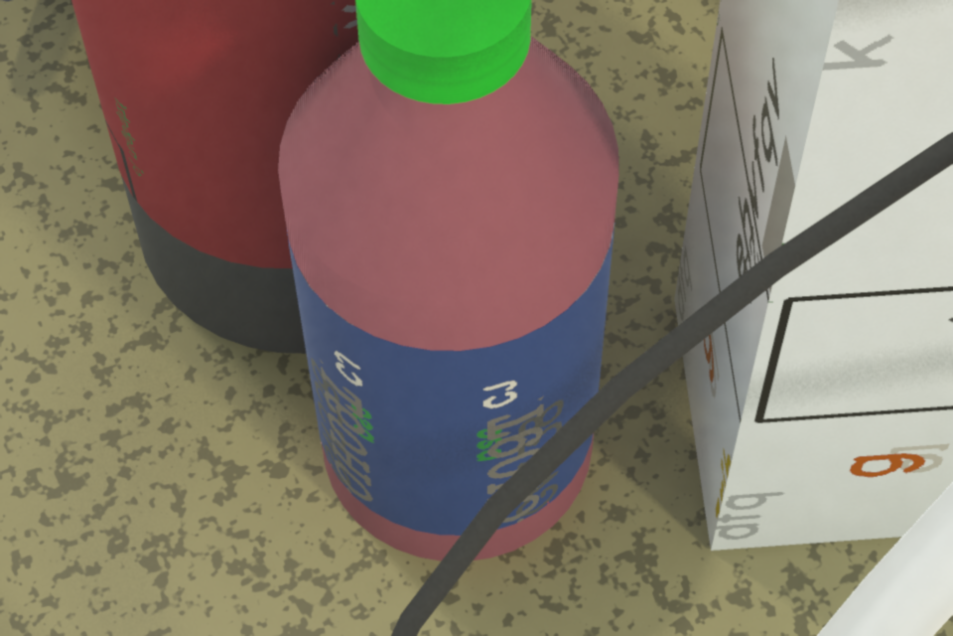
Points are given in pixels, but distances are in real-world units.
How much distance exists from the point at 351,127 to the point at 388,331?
42 mm

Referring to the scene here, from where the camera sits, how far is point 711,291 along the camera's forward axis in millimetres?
441

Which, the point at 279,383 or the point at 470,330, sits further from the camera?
the point at 279,383

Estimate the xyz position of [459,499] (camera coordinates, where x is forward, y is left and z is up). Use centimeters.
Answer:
(43.9, 0.4, -4.0)

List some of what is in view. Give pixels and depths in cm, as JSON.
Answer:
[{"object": "bottle", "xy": [449, 265], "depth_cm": 36.4}]

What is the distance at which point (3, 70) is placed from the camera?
1.778 feet

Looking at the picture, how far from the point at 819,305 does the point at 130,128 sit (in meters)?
0.16

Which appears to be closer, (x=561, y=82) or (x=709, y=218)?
(x=561, y=82)

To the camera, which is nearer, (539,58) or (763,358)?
(539,58)

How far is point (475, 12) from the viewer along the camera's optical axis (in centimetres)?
33.8

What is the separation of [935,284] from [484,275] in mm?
83

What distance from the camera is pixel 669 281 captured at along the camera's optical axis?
507 mm

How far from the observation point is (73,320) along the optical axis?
502 millimetres

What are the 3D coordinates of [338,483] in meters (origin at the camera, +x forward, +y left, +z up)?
(0.468, 0.032, -0.038)

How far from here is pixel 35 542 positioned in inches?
18.59

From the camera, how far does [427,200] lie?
35.8cm

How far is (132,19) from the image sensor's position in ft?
1.30

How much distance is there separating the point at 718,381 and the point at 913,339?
0.06m
